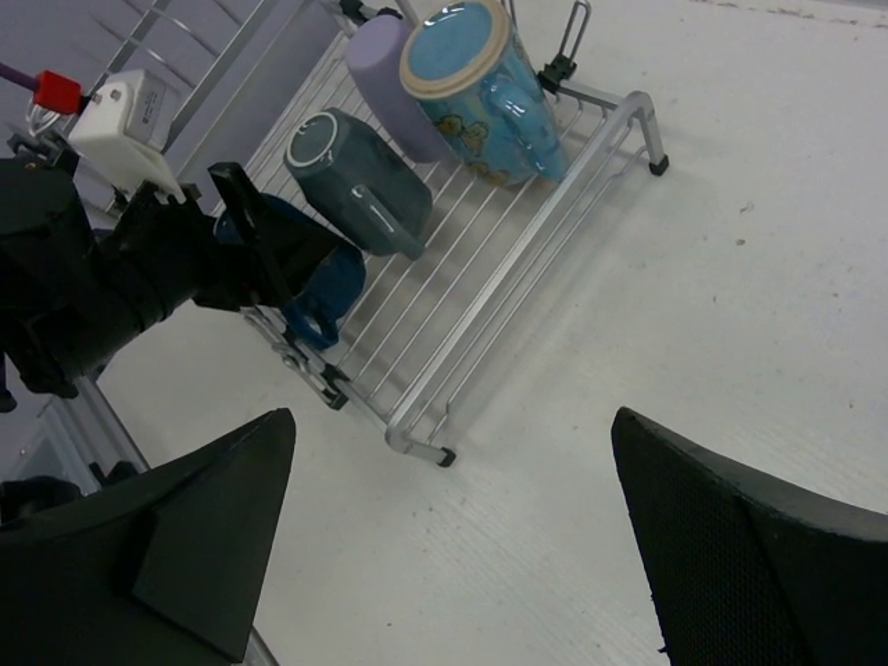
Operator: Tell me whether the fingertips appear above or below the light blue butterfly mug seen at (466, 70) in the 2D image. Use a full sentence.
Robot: In the 2D image, the fingertips are below the light blue butterfly mug seen at (466, 70).
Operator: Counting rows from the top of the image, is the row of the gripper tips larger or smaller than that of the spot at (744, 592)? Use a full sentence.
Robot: The row number is smaller for the gripper tips.
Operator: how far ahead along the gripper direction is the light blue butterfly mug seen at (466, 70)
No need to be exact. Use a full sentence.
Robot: The approach depth from the fingertips to the light blue butterfly mug seen at (466, 70) is about 271 millimetres.
